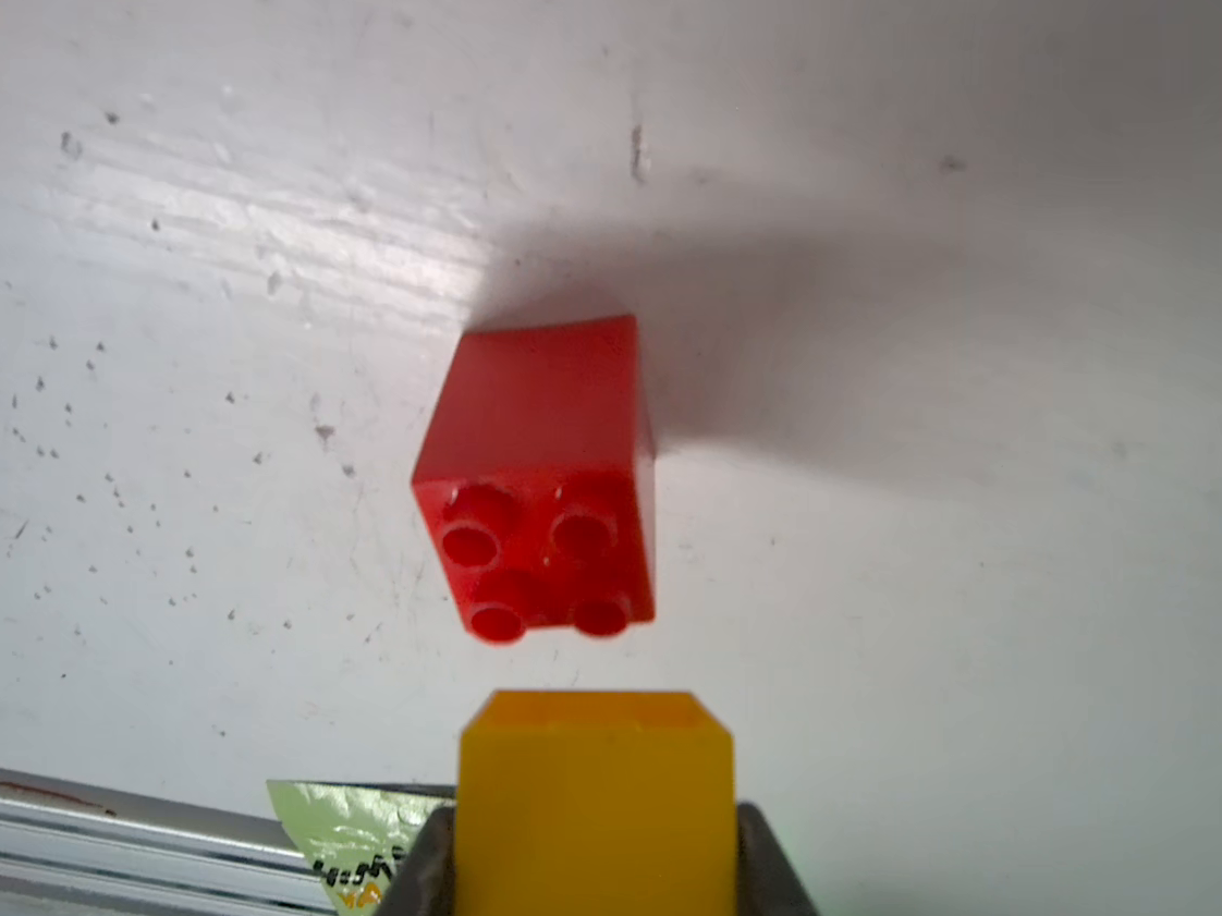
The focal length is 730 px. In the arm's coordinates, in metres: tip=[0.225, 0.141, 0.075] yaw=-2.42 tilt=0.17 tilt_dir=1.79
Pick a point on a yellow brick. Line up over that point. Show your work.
Yellow brick: at (596, 803)
Spot straight below the gripper: (599, 844)
Error right in the picture ≈ 0.000 m
Error up in the picture ≈ 0.018 m
Picture right, in the arm's axes = (cos(yaw), sin(yaw)) = (cos(-2.42), sin(-2.42)) = (-0.751, -0.661)
Picture up, in the arm's axes = (-sin(yaw), cos(yaw)) = (0.661, -0.751)
Move = error right * picture right + error up * picture up = 0.000 * (-0.751, -0.661) + 0.018 * (0.661, -0.751) = (0.012, -0.014) m
Target = tip + move = (0.225, 0.141) + (0.012, -0.014) = (0.237, 0.127) m
Length of the move = sqrt(0.012^2 + (-0.014)^2) = 0.018 m
Lined up to begin with (within 0.02 m)? 0.018 < 0.02, so yes
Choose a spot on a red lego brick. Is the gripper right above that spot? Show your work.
Red lego brick: at (530, 480)
Spot straight below the gripper: (599, 844)
Error right in the picture ≈ -0.012 m
Error up in the picture ≈ 0.032 m
Picture right, in the arm's axes = (cos(yaw), sin(yaw)) = (cos(-2.42), sin(-2.42)) = (-0.751, -0.661)
Picture up, in the arm's axes = (-sin(yaw), cos(yaw)) = (0.661, -0.751)
Move = error right * picture right + error up * picture up = -0.012 * (-0.751, -0.661) + 0.032 * (0.661, -0.751) = (0.030, -0.016) m
Target = tip + move = (0.225, 0.141) + (0.030, -0.016) = (0.255, 0.125) m
Length of the move = sqrt(0.030^2 + (-0.016)^2) = 0.034 m
Lined up (within 0.02 m)? 0.034 >= 0.02, so no
